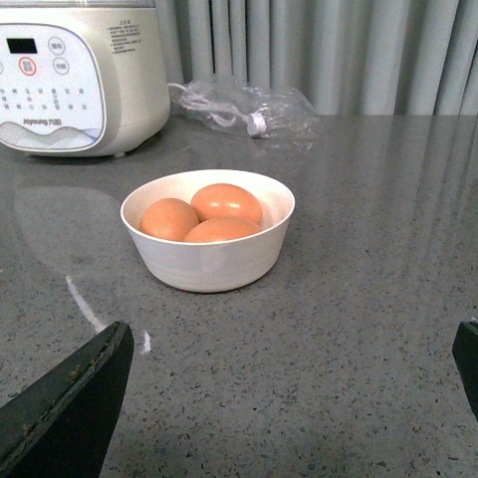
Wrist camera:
Q: How far is the bowl from me, looking through this camera in millimeters? Number only.
A: 237
Q: Determine whether the bowl is narrower than 70 millimetres.
A: no
Q: Quick one: depth of the top egg near (220, 199) in millimeters? Number only.
A: 293
